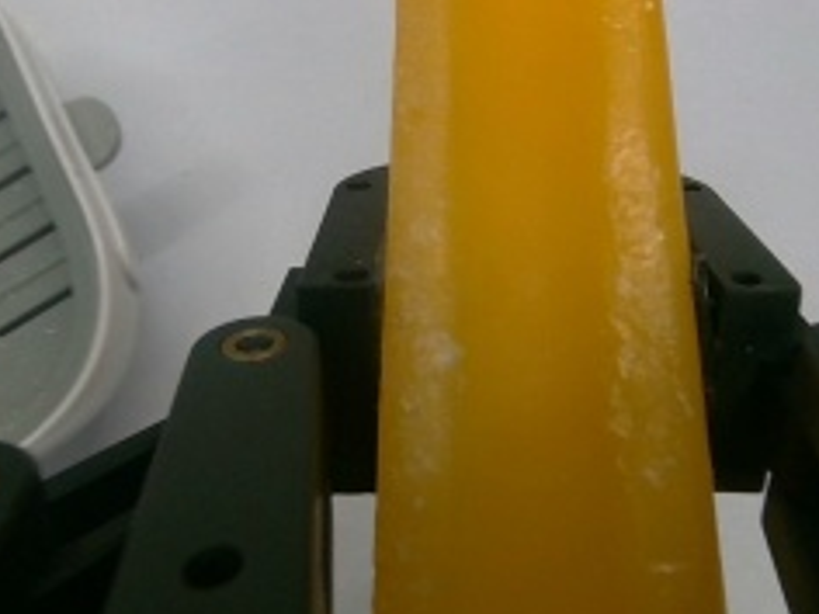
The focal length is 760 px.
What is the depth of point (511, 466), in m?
0.07
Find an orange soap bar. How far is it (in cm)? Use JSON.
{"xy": [546, 535], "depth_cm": 6.8}
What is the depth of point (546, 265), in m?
0.08
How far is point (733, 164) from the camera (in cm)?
24.9
